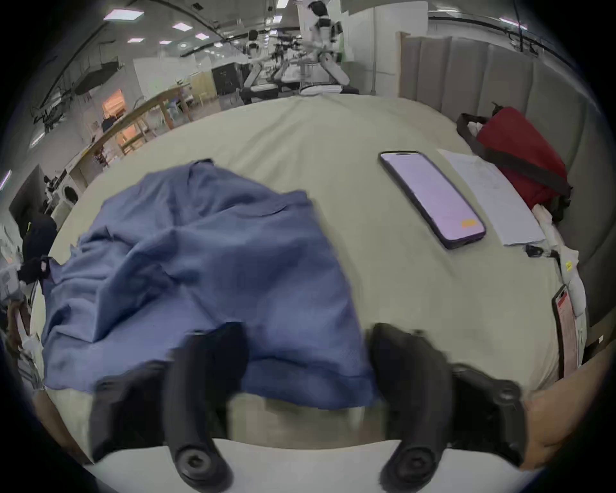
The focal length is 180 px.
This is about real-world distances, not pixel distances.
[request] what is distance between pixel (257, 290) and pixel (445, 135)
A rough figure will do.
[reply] 47 cm
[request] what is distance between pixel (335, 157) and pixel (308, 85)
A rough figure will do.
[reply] 234 cm
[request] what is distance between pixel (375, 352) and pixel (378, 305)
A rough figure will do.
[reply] 4 cm
